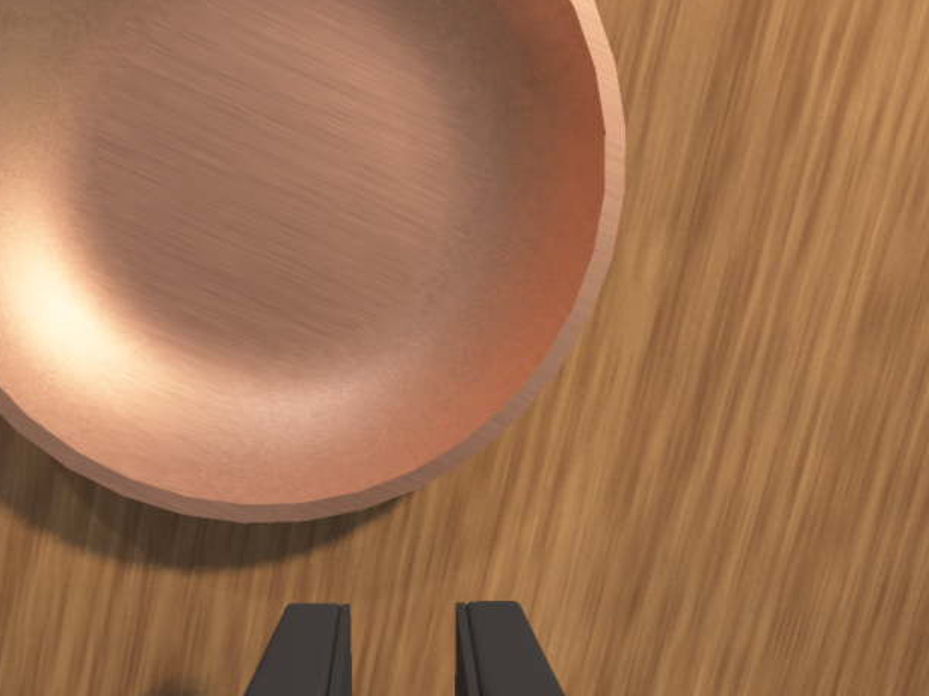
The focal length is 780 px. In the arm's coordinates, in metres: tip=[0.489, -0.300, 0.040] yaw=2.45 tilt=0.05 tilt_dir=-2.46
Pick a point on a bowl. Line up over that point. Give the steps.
Bowl: at (254, 216)
Spot straight below the gripper: (400, 551)
Offset right in the image ≈ -0.024 m
Offset up in the image ≈ 0.062 m
Image right, in the arm's axes = (cos(yaw), sin(yaw)) = (cos(2.45), sin(2.45)) = (-0.770, 0.638)
Image up, in the arm's axes = (-sin(yaw), cos(yaw)) = (-0.638, -0.770)
Move = offset right × image right + offset up × image up = -0.024 × (-0.770, 0.638) + 0.062 × (-0.638, -0.770) = (-0.021, -0.063) m
New position = tip + move = (0.489, -0.300) + (-0.021, -0.063) = (0.468, -0.363) m
Distance to move = √((-0.021)² + (-0.063)²) = 0.066 m
Lined up already (within 0.02 m)? 0.066 ≥ 0.02, so no
